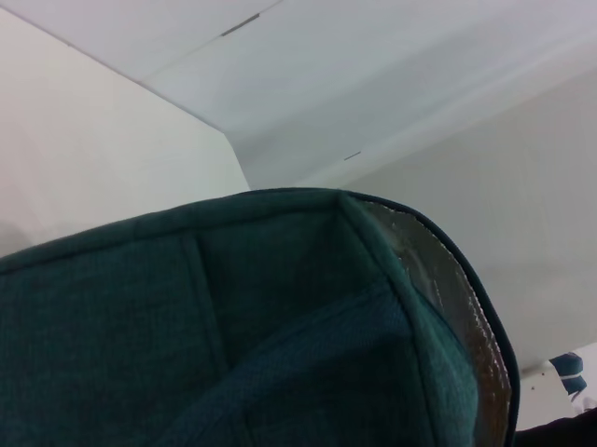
Nearer to camera: pixel [432, 62], or pixel [591, 319]?
Pixel [432, 62]
If I'm looking through this camera, how far away is pixel [547, 285]? Don't use digits.
One hundred forty-three centimetres
Are the camera and pixel [404, 142] less than 200 centimetres apart?
Yes
Tell me the distance between the camera and pixel [556, 252]. Don't use digits.
One hundred forty centimetres
Pixel [349, 179] is it farther from camera than pixel [125, 180]?
Yes
